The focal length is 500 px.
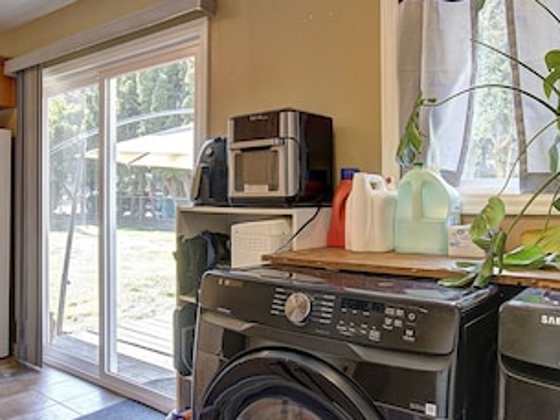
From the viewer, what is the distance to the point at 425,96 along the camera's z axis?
185cm

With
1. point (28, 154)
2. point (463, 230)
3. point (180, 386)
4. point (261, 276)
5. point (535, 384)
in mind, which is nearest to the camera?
point (535, 384)

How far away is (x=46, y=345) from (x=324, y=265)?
9.42ft

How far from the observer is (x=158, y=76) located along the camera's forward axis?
2.97 meters

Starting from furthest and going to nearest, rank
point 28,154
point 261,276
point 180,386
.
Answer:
point 28,154 → point 180,386 → point 261,276

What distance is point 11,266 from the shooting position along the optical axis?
3857 mm

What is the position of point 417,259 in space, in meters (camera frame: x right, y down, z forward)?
(0.42, 0.15, 1.55)

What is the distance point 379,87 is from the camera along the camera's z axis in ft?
6.50

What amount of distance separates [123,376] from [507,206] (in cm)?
246

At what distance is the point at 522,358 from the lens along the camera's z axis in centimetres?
89

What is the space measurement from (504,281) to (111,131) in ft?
8.78

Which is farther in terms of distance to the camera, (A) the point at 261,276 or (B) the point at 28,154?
(B) the point at 28,154

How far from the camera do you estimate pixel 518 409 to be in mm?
884

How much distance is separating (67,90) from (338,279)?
300cm

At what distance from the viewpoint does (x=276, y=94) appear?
2.31 metres

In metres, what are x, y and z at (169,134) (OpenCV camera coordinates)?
(-0.65, -0.44, 2.92)

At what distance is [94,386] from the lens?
10.5 ft

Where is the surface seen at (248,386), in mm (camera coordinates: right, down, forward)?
(-76, 419, 1204)

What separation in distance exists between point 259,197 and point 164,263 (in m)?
1.32

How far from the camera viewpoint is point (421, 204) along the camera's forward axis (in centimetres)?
172

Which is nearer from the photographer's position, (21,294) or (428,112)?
(428,112)

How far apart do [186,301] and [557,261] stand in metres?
1.54

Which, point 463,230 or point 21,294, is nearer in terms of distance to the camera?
point 463,230
